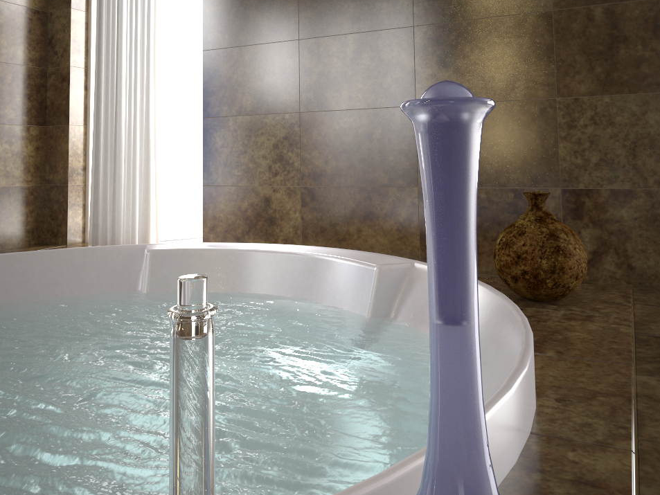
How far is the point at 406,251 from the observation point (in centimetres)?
269

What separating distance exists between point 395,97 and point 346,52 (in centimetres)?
33

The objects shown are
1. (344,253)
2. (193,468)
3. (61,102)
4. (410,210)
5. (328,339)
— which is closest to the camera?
(193,468)

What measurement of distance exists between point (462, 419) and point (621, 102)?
87.5 inches

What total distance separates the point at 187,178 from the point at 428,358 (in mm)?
3018

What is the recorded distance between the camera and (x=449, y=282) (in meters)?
0.34

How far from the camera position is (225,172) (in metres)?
3.07

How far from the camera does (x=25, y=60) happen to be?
11.3ft

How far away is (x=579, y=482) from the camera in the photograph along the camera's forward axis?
0.75 m

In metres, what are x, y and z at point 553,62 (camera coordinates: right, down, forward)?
(0.90, -0.73, 2.29)

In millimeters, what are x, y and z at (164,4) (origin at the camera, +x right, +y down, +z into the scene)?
(-1110, -1595, 3762)

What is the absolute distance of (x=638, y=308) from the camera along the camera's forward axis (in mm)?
1970

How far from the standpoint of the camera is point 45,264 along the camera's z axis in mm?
1978

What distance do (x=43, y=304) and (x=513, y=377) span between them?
1.49 m

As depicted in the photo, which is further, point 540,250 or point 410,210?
point 410,210

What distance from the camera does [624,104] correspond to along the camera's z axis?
220cm

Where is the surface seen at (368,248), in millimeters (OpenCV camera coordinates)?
(175, 2, 2767)

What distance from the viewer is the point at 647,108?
217cm

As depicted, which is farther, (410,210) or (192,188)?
(192,188)

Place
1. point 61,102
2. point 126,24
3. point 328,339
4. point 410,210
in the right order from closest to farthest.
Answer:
point 328,339, point 410,210, point 126,24, point 61,102

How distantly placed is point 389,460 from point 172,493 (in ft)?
1.91

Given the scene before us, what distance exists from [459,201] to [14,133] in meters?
3.72
